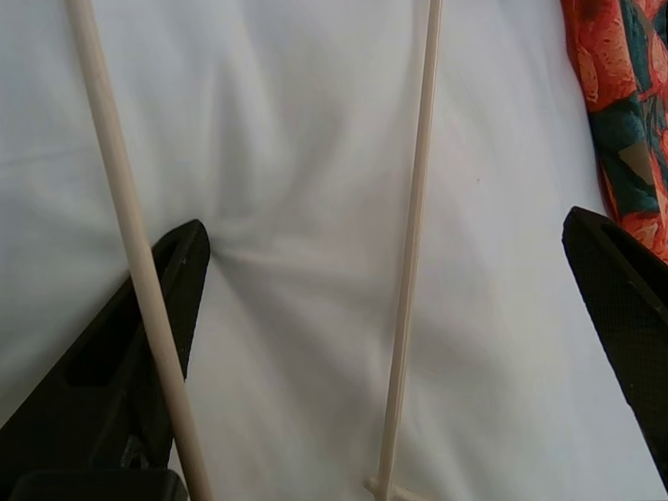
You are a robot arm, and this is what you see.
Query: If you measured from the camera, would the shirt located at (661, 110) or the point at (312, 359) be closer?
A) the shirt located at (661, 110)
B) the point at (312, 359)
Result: B
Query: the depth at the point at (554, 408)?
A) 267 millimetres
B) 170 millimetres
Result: B
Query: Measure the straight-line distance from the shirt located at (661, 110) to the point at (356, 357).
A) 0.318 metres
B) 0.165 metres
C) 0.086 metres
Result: A
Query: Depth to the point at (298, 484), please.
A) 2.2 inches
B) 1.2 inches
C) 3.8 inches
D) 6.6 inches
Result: C
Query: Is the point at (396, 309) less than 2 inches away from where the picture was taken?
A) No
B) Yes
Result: A
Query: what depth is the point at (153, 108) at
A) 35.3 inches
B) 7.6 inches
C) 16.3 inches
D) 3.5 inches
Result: D
